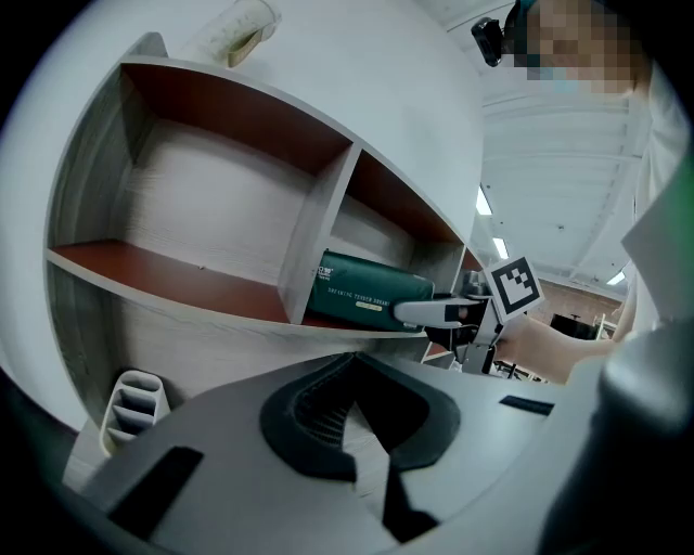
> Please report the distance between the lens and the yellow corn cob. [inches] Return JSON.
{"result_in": null}
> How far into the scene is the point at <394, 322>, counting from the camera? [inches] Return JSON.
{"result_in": 7.8}
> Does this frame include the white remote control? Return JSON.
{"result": false}
